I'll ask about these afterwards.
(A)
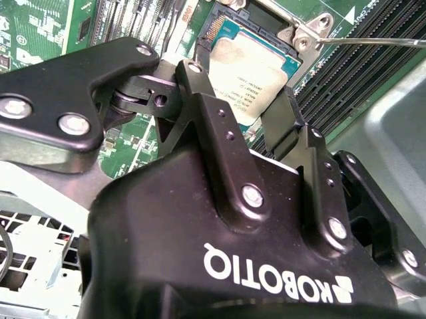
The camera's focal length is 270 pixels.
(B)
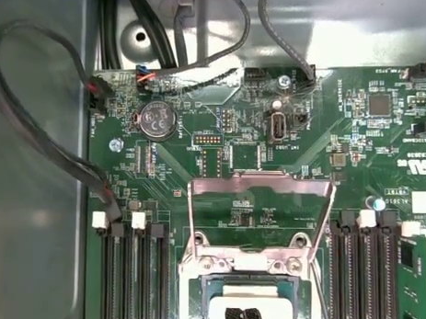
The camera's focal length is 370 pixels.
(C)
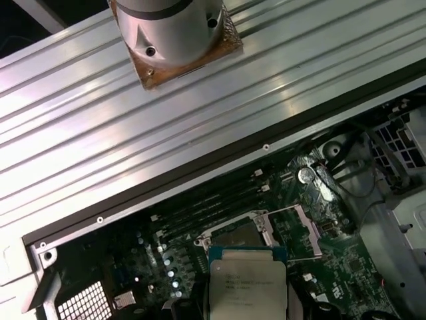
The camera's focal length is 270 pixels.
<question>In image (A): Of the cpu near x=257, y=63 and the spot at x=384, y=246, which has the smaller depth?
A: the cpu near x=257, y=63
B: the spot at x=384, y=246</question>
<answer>B</answer>
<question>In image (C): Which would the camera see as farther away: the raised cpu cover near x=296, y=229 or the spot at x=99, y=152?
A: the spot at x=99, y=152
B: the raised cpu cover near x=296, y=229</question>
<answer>A</answer>
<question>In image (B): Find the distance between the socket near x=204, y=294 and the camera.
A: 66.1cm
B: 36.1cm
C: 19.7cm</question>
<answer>C</answer>
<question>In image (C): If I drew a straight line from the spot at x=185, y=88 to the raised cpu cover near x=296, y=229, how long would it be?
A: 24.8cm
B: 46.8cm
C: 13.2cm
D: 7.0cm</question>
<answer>A</answer>
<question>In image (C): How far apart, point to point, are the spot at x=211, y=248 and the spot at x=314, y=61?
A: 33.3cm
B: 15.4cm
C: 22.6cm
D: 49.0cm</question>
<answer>A</answer>
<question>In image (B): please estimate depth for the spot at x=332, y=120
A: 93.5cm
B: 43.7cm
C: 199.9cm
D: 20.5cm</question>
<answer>D</answer>
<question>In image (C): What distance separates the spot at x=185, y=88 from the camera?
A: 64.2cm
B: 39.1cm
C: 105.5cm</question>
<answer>B</answer>
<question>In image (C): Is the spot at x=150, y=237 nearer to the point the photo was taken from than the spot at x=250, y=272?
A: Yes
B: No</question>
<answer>B</answer>
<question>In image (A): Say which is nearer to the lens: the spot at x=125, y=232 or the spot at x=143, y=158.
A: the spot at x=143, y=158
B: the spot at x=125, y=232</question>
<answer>B</answer>
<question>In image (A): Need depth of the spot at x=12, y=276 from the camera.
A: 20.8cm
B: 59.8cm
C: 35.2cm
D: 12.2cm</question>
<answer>A</answer>
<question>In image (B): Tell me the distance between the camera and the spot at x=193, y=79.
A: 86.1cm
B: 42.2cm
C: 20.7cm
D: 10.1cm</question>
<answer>C</answer>
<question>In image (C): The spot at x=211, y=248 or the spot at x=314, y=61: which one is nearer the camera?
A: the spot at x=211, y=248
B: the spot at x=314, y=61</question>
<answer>A</answer>
